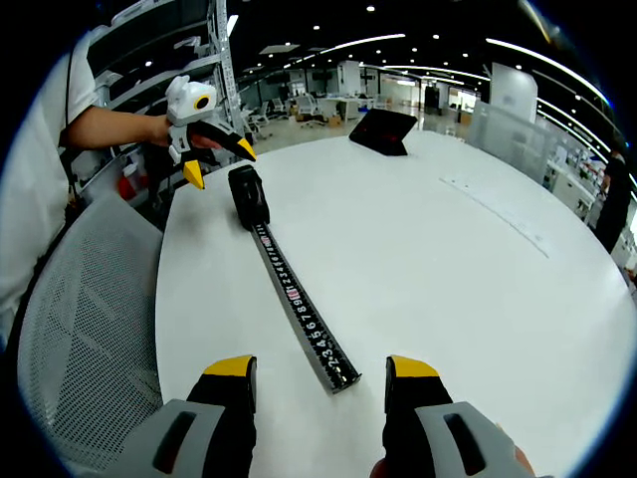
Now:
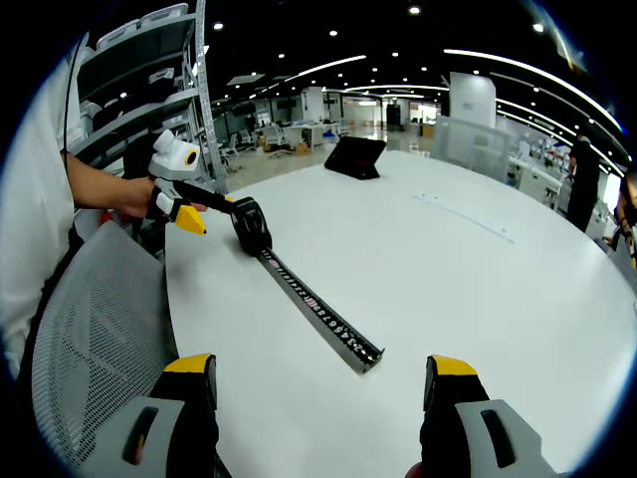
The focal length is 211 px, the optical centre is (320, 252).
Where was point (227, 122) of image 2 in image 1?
[259, 90]
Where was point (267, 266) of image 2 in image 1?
[258, 243]
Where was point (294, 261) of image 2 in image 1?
[289, 240]
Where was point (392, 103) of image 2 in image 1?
[431, 85]
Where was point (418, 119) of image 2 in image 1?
[457, 106]
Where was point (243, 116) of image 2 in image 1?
[276, 84]
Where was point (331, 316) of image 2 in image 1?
[312, 315]
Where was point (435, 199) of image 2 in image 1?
[466, 188]
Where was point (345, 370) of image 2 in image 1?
[316, 386]
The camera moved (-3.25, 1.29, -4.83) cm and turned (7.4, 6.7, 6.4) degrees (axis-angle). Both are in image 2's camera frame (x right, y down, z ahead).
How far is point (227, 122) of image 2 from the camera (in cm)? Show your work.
In image 1: (259, 90)
Lens distortion: too large to triangulate
Depth by eye ≈ 449.3 cm
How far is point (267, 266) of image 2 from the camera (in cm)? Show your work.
In image 1: (258, 243)
Lens distortion: small
Corrected for the turn = (258, 243) rotated by (-7.4, -6.7, -6.4) degrees = (231, 279)
Disparity in x = 231 - 267 = -36 px
Pixels from centre = 231 - 320 = -89 px
Depth = (focal length · move right - pixels from centre · move ahead) / disparity = (211 · (-3.25) - (-89) · (-4.83)) / (-36) = (-685.75 - 429.87) / (-36) = -1115.62 / (-36) = 31.0 cm
